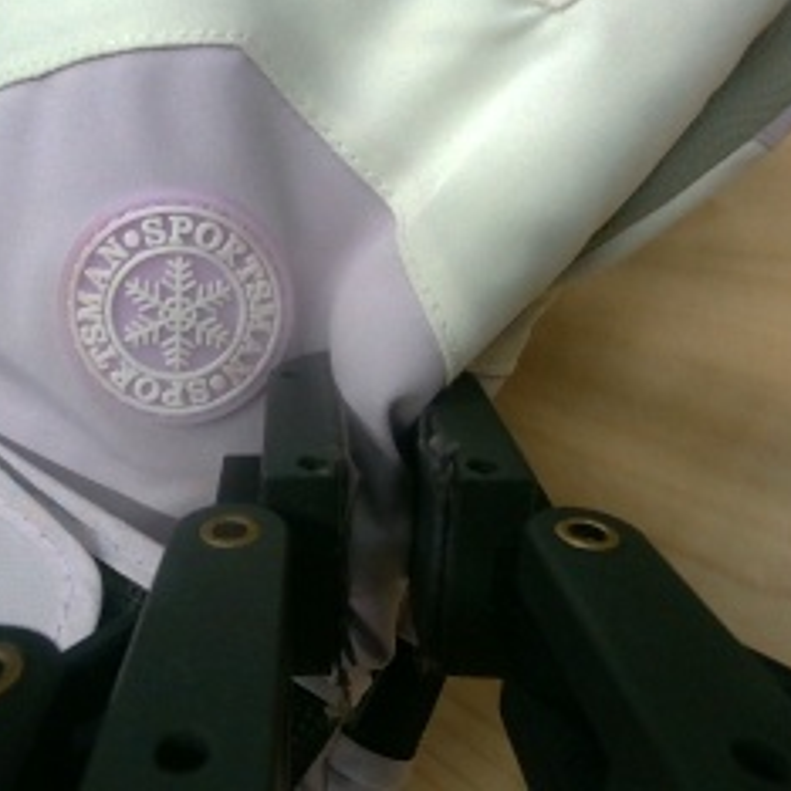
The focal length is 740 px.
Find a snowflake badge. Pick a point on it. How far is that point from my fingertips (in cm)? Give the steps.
Where the fingertips would meet: at (350, 441), depth ≈ 11.2 cm
Snowflake badge: at (174, 316), depth ≈ 9.0 cm
Forward = object depth − fingertip depth = 9.0 − 11.2 = -2.2 cm
Right of the fingertips ≈ -2.3 cm
Down from the fingertips ≈ -1.7 cm
Distance = √(forward² + right² + down²) = √((-2.2)² + (-2.3)² + (-1.7)²) = 3.6 cm
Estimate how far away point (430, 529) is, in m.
0.08
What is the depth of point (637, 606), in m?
0.06
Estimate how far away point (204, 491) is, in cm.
9.9
